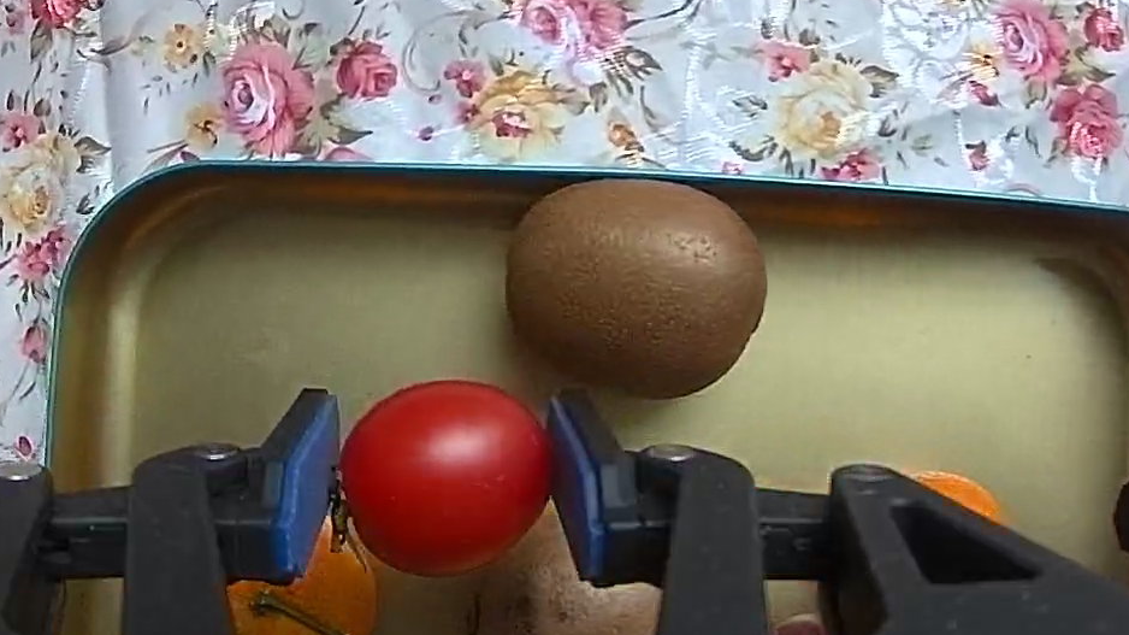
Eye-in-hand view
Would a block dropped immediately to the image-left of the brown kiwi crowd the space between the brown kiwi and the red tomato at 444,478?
Yes.
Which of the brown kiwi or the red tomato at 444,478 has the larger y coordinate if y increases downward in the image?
The red tomato.
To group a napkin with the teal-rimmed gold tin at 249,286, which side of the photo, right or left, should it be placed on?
Left.
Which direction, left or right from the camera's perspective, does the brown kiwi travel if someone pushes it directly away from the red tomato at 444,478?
Right.
